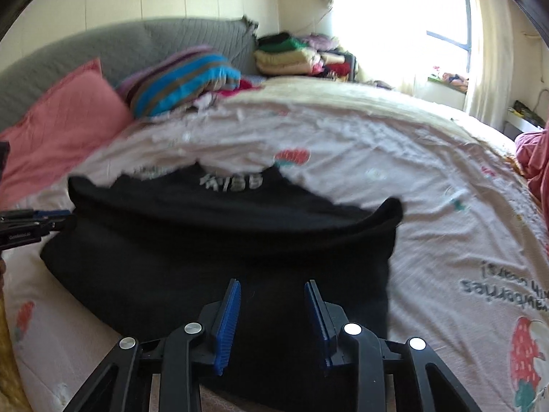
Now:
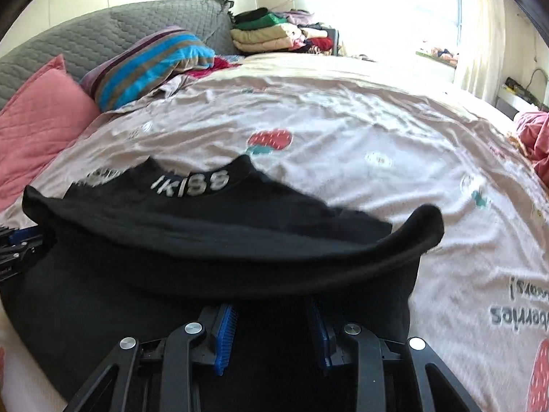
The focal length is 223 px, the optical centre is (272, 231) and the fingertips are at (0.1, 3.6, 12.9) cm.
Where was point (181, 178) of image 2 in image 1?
[224, 177]
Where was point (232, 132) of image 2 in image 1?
[262, 149]
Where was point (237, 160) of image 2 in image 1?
[269, 168]
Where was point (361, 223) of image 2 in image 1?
[354, 212]
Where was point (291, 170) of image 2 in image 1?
[308, 178]
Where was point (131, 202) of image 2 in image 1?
[183, 194]
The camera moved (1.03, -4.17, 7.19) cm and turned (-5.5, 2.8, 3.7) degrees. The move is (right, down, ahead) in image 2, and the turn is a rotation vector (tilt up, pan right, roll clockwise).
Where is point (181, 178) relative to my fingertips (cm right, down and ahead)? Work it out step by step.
Same point in image 1: (224, 177)
Lens distortion: too large to triangulate
Depth by eye ≈ 22.4 cm
Right of the camera ≈ -9.9 cm
Down from the camera ≈ -5.8 cm
From the fingertips = (right, down, depth) - fingertips = (-9.9, -5.8, 22.4) - (0.1, 3.6, 12.9) = (-10.0, -9.4, 9.5) cm
Between the fingers? no
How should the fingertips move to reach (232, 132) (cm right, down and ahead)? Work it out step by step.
Same point in image 1: (262, 149)
Lens distortion: too large to triangulate
Depth by eye ≈ 30.2 cm
Right of the camera ≈ -5.9 cm
Down from the camera ≈ -14.6 cm
From the fingertips = (right, down, depth) - fingertips = (-5.9, -14.6, 30.2) - (0.1, 3.6, 12.9) = (-6.0, -18.2, 17.3) cm
Between the fingers? no
